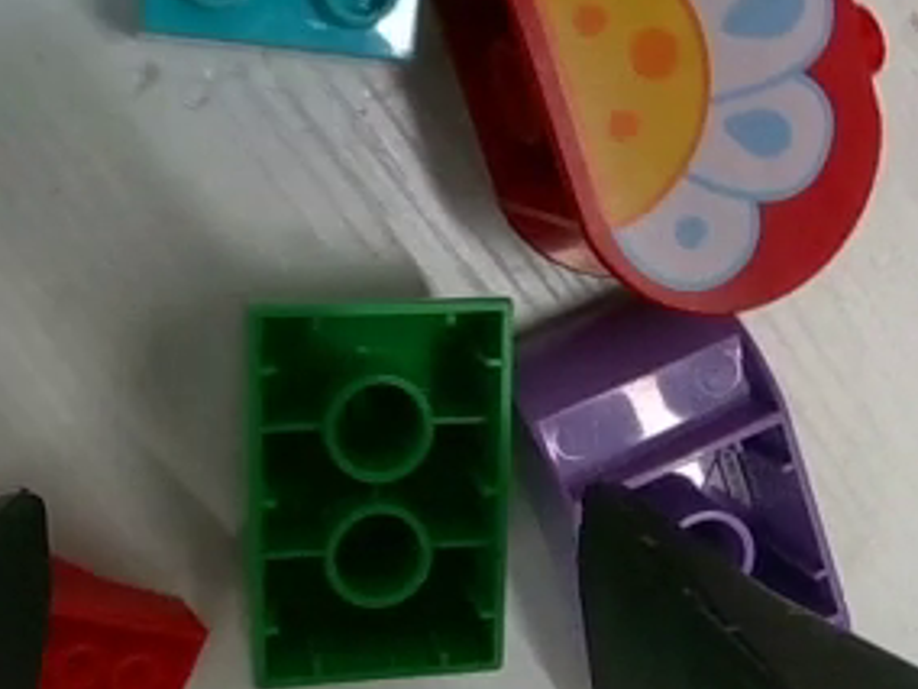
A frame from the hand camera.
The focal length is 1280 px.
Which horizontal direction in the image must a gripper holding the upside-down green brick at pixel (376, 490) go to deliver it to the red flower brick at pixel (677, 4), right or left? Right.
If someone at the camera is told to take the rightmost of the two, which do they pick, the upside-down green brick at pixel (376, 490) or the red flower brick at pixel (677, 4)? The red flower brick.
If the photo were flipped upside down, which of the red flower brick at pixel (677, 4) or the upside-down green brick at pixel (376, 490) would end up nearer the top edge? The upside-down green brick.
If you guide a person sharing the camera's view toward the purple brick at pixel (677, 457) by clock directions, with 12 straight ahead, is it closer to 9 o'clock or 3 o'clock? 3 o'clock.
Would the test x < width / 2 evaluate to true for the purple brick at pixel (677, 457)? No.
